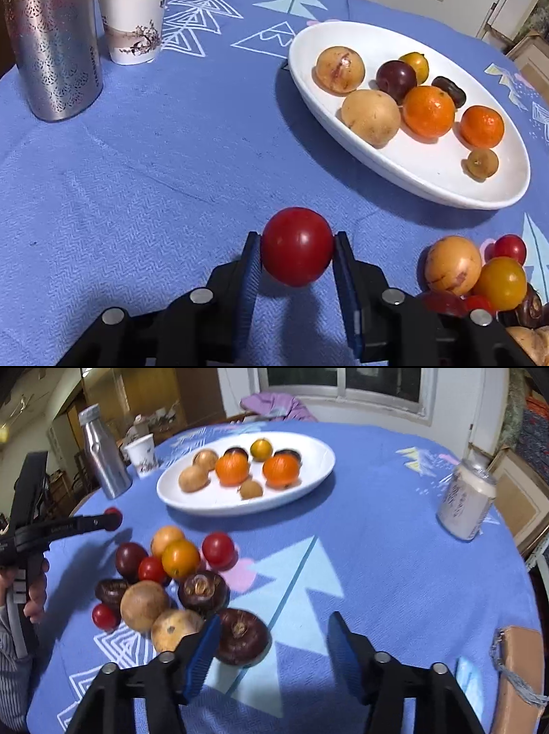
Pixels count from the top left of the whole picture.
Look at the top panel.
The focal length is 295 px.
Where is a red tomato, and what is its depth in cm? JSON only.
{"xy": [297, 247], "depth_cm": 11.1}
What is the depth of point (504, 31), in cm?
117.7
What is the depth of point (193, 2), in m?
0.332
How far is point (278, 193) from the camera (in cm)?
18.4
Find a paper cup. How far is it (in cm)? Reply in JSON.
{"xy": [133, 11], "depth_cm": 19.1}
